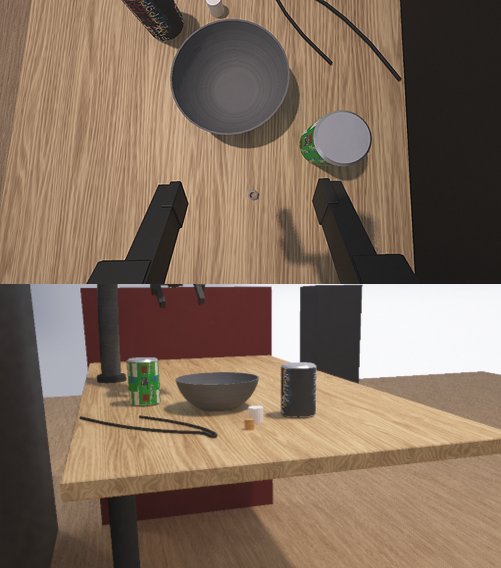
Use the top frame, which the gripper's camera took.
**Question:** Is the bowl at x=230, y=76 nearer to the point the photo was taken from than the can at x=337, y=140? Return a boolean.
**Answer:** False

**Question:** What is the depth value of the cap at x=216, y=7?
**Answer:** About 379 mm.

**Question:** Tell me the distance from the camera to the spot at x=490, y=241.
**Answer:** Depth: 392 mm.

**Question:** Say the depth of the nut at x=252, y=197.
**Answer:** Roughly 355 mm from the viewpoint.

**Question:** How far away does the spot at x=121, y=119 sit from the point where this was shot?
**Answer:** Roughly 394 mm from the viewpoint.

